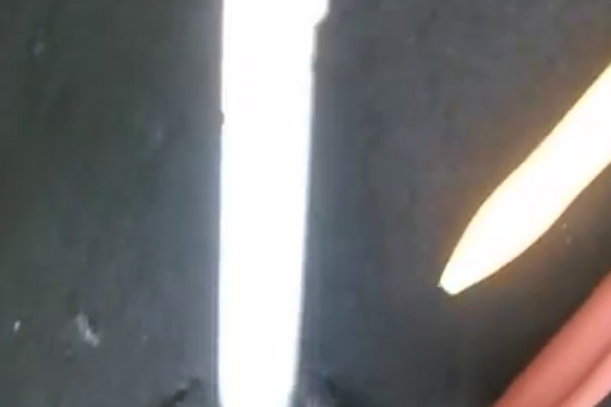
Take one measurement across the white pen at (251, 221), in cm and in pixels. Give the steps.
Actual size ~ 1.4 cm
Endpoints: (219, 221), (305, 223)
Apparent size = sqrt((305 - 219)**2 + (223 - 221)**2) = 86 px
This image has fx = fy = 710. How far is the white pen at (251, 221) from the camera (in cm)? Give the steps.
Distance = focal length * actual size / apparent size = 710 * 1.4 / 86 = 11.6 cm
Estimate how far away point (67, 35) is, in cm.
12.0
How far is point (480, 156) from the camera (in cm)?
12.8
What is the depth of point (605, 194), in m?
0.13
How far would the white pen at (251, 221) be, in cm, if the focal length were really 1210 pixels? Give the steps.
Distance = focal length * actual size / apparent size = 1210 * 1.4 / 86 = 19.7 cm
